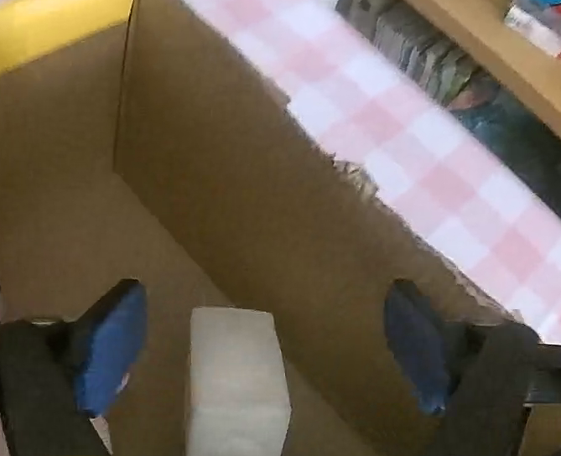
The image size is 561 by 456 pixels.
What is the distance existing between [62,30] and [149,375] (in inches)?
5.31

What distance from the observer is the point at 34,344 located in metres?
0.09

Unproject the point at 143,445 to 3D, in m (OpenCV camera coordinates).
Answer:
(-0.051, 0.085, 0.227)

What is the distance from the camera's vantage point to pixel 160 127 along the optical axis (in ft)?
0.73

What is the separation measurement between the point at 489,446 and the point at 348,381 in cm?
15.8

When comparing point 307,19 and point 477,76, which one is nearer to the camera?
point 307,19

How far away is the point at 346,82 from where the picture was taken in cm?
34.7

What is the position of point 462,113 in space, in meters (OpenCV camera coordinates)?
(0.125, -0.076, 0.412)

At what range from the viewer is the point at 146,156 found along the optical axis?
24.3 cm

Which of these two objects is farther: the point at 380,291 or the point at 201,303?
the point at 201,303

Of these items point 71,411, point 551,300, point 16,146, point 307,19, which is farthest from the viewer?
point 307,19

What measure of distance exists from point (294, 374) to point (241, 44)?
189mm

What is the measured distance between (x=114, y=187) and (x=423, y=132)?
0.564ft

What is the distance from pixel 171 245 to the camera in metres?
0.27

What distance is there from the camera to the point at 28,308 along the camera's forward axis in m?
0.24

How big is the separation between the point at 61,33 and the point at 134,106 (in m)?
0.05

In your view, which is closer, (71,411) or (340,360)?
(71,411)

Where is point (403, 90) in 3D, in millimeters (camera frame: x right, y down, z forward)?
(72, -79, 355)

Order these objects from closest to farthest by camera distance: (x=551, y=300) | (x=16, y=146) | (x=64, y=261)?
(x=16, y=146) < (x=64, y=261) < (x=551, y=300)

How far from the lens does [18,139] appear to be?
0.673 ft

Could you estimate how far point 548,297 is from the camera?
0.997 ft

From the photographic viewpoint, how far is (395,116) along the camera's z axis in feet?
1.13

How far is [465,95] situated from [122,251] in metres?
0.27
